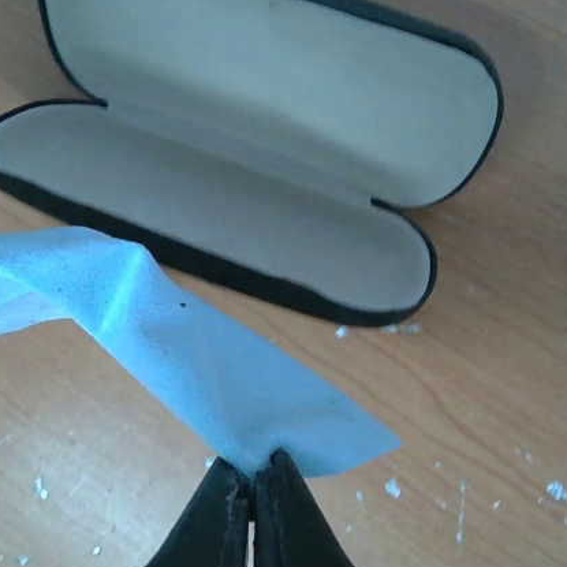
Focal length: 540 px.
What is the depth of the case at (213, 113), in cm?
20.0
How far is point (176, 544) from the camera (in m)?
0.062
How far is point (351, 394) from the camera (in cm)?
19.8
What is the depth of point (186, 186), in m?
0.183
